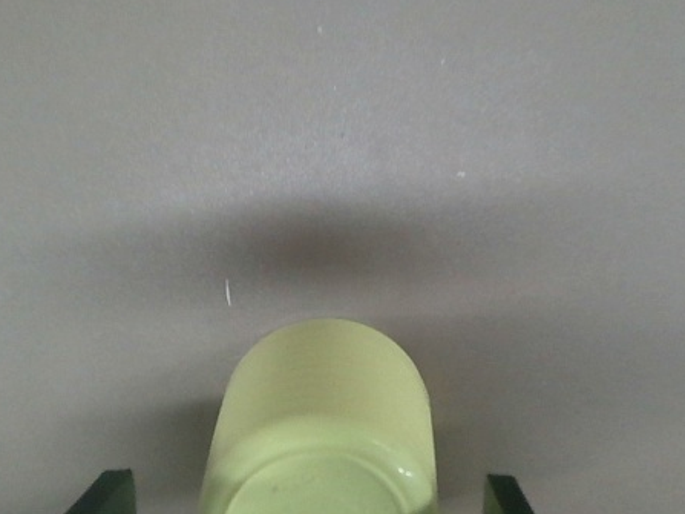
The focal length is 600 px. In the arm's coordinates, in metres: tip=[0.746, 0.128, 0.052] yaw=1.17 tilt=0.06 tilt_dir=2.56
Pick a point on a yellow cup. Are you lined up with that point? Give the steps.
Yellow cup: at (321, 502)
Going straight down, the gripper lands at: (315, 488)
Gap right in the picture ~ 0.002 m
Gap up in the picture ~ 0.010 m (as if seen from straight overhead; perspective puts the point's pixel below the landing spot)
Picture right, in the arm's axes = (cos(yaw), sin(yaw)) = (cos(1.17), sin(1.17)) = (0.390, 0.921)
Picture up, in the arm's axes = (-sin(yaw), cos(yaw)) = (-0.921, 0.390)
Move = gap right * picture right + gap up * picture up = 0.002 * (0.390, 0.921) + 0.010 * (-0.921, 0.390) = (-0.008, 0.006) m
New position = tip + move = (0.746, 0.128) + (-0.008, 0.006) = (0.738, 0.134) m
Length of the move = sqrt((-0.008)**2 + 0.006**2) = 0.010 m
Lined up (within 0.02 m)? 0.010 < 0.02, so yes
